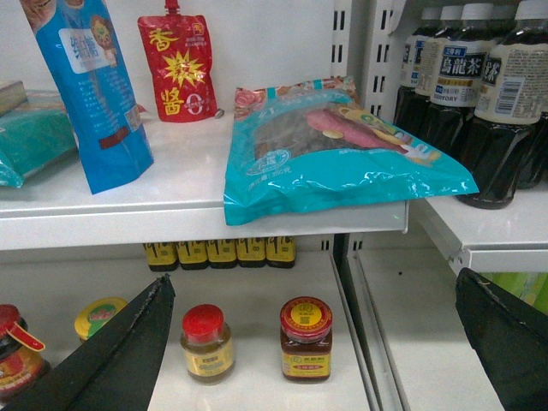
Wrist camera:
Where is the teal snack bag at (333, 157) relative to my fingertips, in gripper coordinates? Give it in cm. right by 3.7 centimeters, down by 3.8 centimeters and forward by 20.1 centimeters
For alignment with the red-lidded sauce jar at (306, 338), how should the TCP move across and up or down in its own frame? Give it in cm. right by 2.6 centimeters and down by 29.0 centimeters
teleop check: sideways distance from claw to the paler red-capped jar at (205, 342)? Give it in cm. left by 10.5 centimeters
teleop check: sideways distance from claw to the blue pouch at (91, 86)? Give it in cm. left by 17.0 centimeters
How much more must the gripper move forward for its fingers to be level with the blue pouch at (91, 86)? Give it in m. approx. 0.235 meters
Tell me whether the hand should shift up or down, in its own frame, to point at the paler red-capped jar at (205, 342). down
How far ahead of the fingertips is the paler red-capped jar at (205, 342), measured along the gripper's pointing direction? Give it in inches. approx. 8.8 inches
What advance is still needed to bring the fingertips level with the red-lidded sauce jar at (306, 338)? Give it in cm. approx. 22.0 centimeters
